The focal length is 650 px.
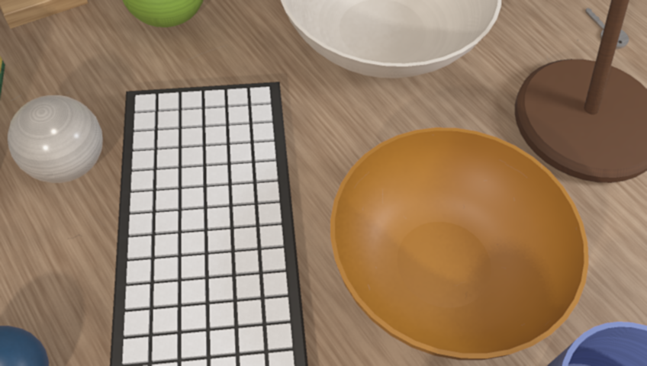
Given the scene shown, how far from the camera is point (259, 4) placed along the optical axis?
0.627m

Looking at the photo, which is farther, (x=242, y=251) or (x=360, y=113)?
(x=360, y=113)

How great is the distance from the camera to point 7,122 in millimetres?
544

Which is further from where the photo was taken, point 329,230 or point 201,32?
point 201,32

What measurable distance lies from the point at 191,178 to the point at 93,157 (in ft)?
0.243

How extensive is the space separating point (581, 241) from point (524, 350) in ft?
0.283

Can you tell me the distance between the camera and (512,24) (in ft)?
2.051

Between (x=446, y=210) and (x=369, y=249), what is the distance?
0.239 feet

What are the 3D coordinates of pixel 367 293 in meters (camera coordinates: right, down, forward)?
(0.030, 0.077, 0.452)

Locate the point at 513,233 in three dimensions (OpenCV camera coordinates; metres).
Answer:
(0.144, 0.038, 0.492)

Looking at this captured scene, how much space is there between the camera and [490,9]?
56.3 centimetres

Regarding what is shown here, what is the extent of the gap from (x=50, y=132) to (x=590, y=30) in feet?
1.609

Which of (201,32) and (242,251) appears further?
(201,32)

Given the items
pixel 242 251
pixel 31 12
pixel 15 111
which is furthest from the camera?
pixel 31 12

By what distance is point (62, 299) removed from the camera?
0.464 metres

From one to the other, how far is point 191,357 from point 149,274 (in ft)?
0.222

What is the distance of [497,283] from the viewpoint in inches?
18.80

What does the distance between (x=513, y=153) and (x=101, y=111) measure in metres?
0.339

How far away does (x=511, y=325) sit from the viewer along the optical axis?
447 millimetres

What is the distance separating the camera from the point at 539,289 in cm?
45.9

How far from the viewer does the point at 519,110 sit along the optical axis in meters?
0.551

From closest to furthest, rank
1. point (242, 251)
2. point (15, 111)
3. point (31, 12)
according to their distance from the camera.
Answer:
1. point (242, 251)
2. point (15, 111)
3. point (31, 12)

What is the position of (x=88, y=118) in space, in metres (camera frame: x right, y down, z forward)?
(-0.175, -0.048, 0.487)
